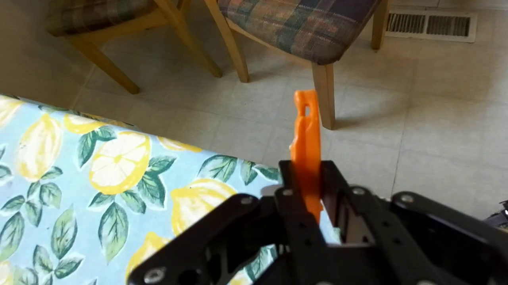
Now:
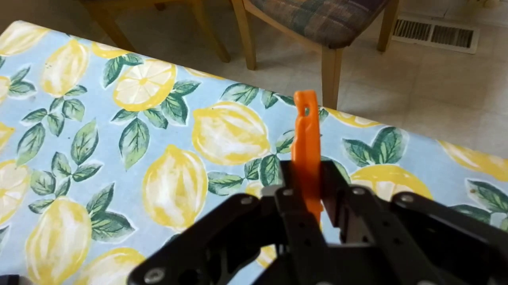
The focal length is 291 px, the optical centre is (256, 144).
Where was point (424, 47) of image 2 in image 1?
[420, 40]
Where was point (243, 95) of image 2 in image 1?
[220, 170]
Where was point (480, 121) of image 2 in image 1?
[486, 114]
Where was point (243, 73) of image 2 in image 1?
[236, 86]
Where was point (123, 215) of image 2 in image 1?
out of view
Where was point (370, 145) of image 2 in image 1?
hidden
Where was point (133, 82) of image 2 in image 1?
[108, 160]
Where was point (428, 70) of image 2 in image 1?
[426, 64]
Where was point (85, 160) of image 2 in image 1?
[66, 254]
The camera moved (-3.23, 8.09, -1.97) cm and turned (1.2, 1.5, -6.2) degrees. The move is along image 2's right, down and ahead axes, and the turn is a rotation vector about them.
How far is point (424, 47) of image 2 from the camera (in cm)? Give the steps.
In image 1: (420, 40)
Lens distortion: small
Without the rotation = (420, 40) rotated by (-1.2, -1.5, 6.2) degrees = (419, 66)
Disparity in y = 66 - 47 = 19 px
Pixels from centre = 66 - 144 = -78 px
Depth = (focal length × move down - pixels from centre × move ahead) / disparity = (291 × 8.09 - (-78) × (-1.97)) / 19 = (2354.19 - 153.66) / 19 = 2200.53 / 19 = 115.8 cm
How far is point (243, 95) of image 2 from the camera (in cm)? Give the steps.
In image 1: (220, 170)
Lens distortion: small
Without the rotation = (220, 170) rotated by (-1.2, -1.5, 6.2) degrees = (209, 172)
Disparity in y = 172 - 95 = 77 px
Pixels from centre = 172 - 144 = 28 px
Depth = (focal length × move down - pixels from centre × move ahead) / disparity = (291 × 8.09 - 28 × (-1.97)) / 77 = (2354.19 - (-55.16)) / 77 = 2409.35 / 77 = 31.3 cm
